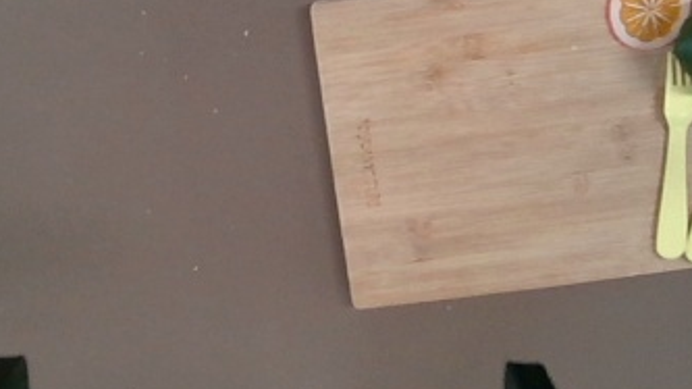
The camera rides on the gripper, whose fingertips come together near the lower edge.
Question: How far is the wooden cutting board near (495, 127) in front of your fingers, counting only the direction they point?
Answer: 415 mm from the fingertips.

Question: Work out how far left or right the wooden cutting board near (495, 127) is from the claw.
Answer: That's 136 mm to the right.

